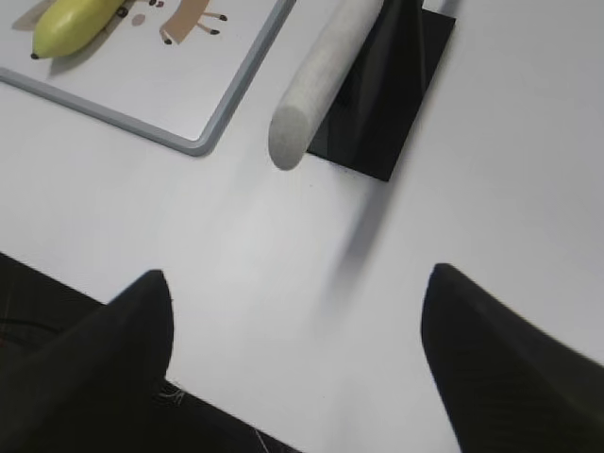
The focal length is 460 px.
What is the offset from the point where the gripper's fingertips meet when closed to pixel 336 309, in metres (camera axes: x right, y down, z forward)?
(0.023, 0.041, 0.188)

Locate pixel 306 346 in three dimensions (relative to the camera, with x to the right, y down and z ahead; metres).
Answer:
(0.002, 0.090, 0.301)

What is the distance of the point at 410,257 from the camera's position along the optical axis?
319mm

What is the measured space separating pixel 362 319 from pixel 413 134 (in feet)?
0.47

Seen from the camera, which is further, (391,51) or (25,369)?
(391,51)

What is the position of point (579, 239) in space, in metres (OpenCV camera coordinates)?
(0.188, 0.021, 0.319)

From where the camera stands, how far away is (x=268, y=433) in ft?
0.93

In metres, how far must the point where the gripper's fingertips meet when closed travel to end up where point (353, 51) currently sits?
0.13

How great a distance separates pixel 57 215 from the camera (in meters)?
0.34

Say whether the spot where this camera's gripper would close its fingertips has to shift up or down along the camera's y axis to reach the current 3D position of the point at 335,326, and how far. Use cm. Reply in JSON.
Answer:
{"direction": "down", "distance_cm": 5.2}

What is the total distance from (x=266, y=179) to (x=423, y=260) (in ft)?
0.41

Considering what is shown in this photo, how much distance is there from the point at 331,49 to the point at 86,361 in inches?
6.44

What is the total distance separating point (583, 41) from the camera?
371mm

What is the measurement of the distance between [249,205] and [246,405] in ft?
0.44

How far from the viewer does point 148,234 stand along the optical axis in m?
0.33

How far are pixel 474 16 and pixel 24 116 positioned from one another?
37.2 centimetres

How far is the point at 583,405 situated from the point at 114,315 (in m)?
0.08

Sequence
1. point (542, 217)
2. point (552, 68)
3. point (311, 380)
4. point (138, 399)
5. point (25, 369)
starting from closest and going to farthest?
point (25, 369) < point (138, 399) < point (311, 380) < point (542, 217) < point (552, 68)

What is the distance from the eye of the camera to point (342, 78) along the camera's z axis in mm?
205

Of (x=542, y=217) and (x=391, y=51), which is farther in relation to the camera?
(x=542, y=217)

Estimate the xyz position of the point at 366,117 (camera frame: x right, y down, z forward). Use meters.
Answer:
(0.044, -0.064, 0.325)

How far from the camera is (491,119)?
35.2cm

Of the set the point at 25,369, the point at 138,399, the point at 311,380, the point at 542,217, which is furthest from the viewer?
the point at 542,217

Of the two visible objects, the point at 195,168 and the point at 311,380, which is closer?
the point at 311,380

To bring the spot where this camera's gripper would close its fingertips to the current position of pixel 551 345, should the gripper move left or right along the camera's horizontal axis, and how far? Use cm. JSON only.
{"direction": "right", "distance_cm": 4.5}

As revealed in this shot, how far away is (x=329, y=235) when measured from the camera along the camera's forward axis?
0.33 m

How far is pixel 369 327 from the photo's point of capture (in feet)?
1.00
